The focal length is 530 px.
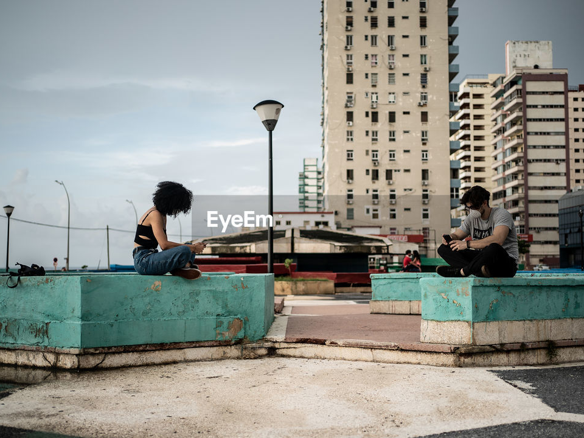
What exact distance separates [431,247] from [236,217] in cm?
2909

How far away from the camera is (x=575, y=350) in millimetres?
5598

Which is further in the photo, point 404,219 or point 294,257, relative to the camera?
point 404,219

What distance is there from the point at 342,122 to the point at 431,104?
12348 millimetres

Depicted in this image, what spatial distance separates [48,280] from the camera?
5.49 meters

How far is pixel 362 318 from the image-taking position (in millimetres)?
9005

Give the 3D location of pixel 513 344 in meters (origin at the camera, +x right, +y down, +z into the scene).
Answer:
(2.29, 1.30, 5.39)

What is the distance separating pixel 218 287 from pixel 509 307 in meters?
3.13

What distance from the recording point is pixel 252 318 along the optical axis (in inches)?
239

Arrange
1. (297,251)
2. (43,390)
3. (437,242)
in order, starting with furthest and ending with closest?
(437,242)
(297,251)
(43,390)

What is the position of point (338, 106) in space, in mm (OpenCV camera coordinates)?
(6338, -15240, 71398)

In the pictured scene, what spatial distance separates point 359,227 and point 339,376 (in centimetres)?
6454

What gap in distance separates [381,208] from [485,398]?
222 ft

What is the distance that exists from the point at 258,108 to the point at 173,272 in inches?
233

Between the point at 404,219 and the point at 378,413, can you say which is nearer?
the point at 378,413

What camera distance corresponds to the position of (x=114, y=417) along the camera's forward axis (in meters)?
3.78

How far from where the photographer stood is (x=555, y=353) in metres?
5.52

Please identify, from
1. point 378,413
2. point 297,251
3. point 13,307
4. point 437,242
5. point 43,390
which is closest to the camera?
point 378,413

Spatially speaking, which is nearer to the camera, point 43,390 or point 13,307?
point 43,390

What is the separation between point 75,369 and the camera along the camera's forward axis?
5237mm

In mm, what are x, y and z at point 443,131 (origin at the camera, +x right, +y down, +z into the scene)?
(20661, -12010, 71385)

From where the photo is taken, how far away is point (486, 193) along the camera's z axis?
221 inches

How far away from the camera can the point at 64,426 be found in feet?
11.7
